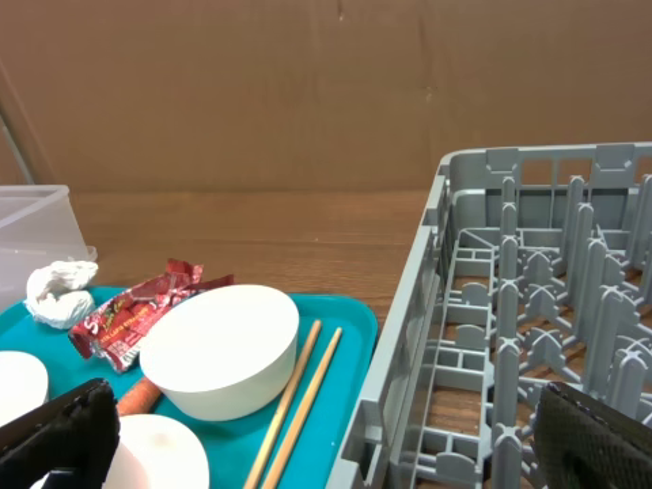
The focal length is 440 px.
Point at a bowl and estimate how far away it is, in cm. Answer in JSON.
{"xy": [218, 352], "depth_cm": 32.7}
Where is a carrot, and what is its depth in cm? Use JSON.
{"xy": [136, 402], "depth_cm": 31.9}
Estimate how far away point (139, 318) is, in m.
0.421
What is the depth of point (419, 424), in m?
0.257
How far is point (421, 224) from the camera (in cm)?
32.0
